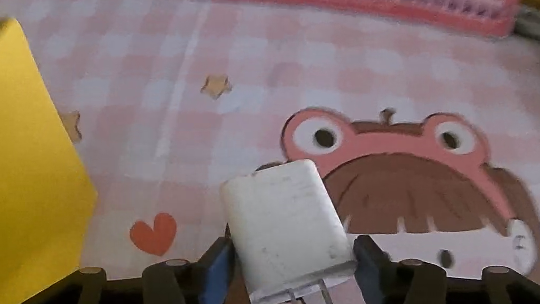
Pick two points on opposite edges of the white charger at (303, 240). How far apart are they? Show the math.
True size ≈ 3.9 cm
Endpoints: (239, 259), (344, 228)
Size in pixels = √((344 - 239)² + (259 - 228)²) = 109 px
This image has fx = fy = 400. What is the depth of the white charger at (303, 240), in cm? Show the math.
Depth = focal length · true size / size in pixels = 400 · 3.9 / 109 = 14.3 cm
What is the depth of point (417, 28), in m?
0.329
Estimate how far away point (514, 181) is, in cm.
22.9
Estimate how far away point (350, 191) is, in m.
0.221
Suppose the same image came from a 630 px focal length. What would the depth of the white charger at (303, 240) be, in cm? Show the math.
Depth = focal length · true size / size in pixels = 630 · 3.9 / 109 = 22.5 cm
